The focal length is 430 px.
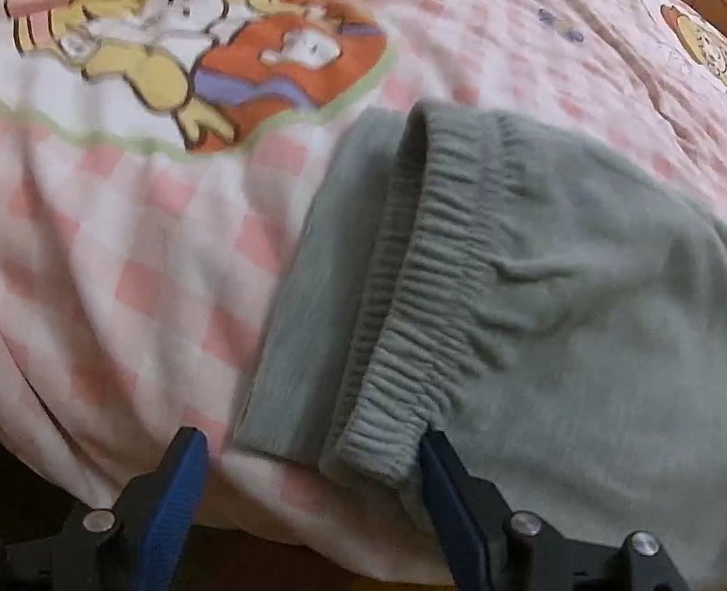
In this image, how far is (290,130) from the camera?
15.5 centimetres

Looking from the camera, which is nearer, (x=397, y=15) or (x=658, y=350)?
(x=658, y=350)

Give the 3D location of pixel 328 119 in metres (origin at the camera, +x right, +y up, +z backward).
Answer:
(-0.012, 0.070, -0.161)

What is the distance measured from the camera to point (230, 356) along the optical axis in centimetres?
12.8

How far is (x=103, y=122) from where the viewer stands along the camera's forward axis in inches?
5.51

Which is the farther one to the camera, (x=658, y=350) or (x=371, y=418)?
(x=658, y=350)

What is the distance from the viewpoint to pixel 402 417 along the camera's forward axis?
10.9 cm

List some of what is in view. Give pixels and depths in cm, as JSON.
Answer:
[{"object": "pink checked bed cover", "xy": [79, 267], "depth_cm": 12.1}, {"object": "elastic waistband", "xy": [415, 283], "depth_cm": 11.6}]

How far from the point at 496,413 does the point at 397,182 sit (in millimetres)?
76

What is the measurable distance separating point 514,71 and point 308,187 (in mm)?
184

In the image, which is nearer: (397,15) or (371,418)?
(371,418)

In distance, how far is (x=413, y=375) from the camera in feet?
0.371

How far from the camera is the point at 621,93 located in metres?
0.305

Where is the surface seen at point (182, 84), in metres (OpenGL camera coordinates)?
(-0.079, 0.098, -0.167)

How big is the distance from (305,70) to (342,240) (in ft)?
0.321

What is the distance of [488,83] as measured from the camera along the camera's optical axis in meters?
0.209

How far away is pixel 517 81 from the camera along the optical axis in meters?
0.227

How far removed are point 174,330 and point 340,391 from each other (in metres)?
0.057
